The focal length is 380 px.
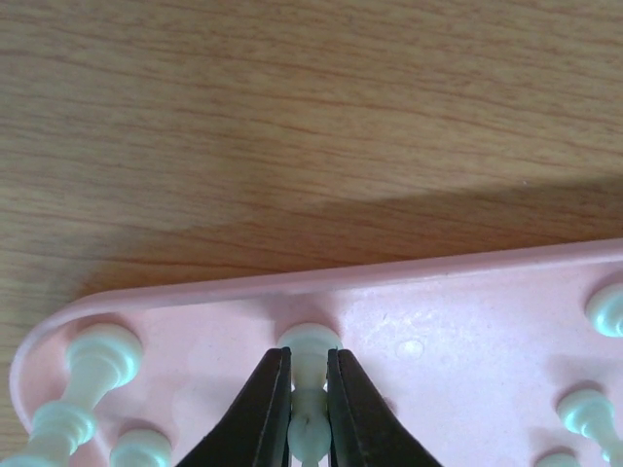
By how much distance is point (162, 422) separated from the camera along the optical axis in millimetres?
123

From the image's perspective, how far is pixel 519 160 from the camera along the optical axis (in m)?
0.091

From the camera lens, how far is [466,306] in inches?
4.17

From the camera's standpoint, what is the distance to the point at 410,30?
0.259 feet

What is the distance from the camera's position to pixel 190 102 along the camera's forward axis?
84 millimetres

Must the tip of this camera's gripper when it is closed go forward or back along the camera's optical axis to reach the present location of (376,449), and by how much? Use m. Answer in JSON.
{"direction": "back", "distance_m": 0.044}

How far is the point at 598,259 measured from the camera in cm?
9.0

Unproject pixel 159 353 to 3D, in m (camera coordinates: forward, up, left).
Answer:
(0.110, -0.034, 0.043)

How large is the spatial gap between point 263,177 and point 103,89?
0.040 m

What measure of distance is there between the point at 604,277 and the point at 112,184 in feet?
0.430

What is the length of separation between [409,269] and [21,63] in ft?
0.318

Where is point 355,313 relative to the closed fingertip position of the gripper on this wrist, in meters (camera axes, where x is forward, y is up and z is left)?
(0.011, 0.013, -0.013)

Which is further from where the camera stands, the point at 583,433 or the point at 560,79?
the point at 583,433

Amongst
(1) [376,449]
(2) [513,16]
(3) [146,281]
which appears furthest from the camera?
(3) [146,281]

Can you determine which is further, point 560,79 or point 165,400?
point 165,400

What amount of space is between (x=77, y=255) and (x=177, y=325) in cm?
3.2

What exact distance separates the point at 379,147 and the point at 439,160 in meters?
0.015

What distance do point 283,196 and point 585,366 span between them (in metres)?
0.107

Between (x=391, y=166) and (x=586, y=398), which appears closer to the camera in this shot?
(x=391, y=166)

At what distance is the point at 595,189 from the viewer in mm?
95

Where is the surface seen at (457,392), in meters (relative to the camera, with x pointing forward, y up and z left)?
(0.120, -0.050, -0.047)

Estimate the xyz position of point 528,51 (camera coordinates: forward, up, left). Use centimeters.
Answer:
(8.1, 4.0, -4.7)

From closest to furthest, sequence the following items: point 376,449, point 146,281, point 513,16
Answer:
1. point 376,449
2. point 513,16
3. point 146,281

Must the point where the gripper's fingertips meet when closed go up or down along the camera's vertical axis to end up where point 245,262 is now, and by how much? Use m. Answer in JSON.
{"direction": "up", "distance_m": 0.027}

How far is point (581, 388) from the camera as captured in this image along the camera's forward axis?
120mm

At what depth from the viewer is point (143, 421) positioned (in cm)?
12.2

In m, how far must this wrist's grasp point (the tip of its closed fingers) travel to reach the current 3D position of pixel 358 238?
0.036
